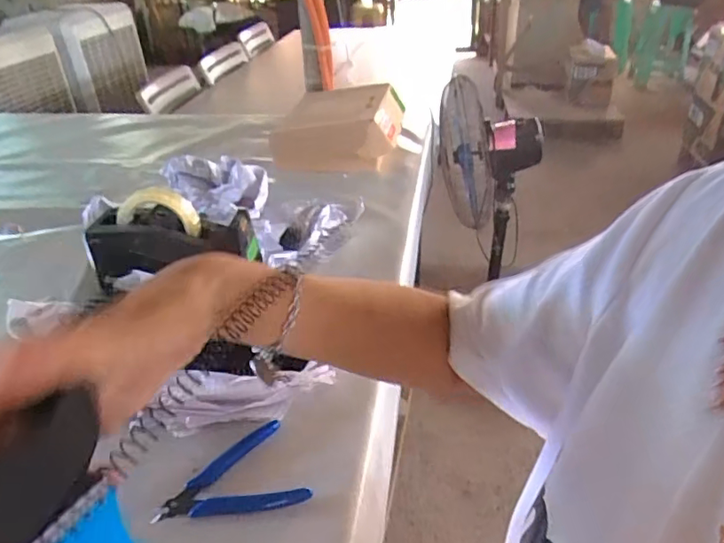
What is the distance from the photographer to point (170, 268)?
274mm

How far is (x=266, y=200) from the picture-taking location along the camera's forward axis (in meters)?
0.79

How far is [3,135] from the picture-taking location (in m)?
1.23

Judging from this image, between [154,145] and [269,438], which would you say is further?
[154,145]

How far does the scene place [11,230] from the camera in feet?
2.59

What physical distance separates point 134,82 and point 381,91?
129.5 cm

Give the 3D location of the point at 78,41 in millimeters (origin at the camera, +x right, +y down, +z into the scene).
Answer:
(-961, -780, 1837)

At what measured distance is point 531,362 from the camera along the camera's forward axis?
1.137 ft

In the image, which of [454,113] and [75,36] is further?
[75,36]

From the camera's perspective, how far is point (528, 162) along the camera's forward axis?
1298 mm

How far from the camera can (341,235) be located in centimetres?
78.0

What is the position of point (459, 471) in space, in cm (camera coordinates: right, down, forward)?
(23.6, 48.6, 131.6)

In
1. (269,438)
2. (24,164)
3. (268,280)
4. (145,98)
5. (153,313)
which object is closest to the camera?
(153,313)

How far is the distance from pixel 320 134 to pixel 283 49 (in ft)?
4.91

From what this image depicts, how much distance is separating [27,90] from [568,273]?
1.91m

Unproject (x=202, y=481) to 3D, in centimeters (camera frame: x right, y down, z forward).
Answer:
(-13.4, 17.6, 45.5)

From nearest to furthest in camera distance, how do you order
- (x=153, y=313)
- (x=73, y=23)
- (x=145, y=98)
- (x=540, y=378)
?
(x=153, y=313) < (x=540, y=378) < (x=145, y=98) < (x=73, y=23)

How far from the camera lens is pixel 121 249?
0.66 metres

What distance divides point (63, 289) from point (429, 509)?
0.96 meters

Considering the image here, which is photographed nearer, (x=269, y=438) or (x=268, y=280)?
(x=268, y=280)

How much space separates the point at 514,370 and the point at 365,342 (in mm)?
101

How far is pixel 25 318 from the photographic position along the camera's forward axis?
1.991 feet

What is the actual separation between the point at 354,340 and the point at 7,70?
175.4 cm
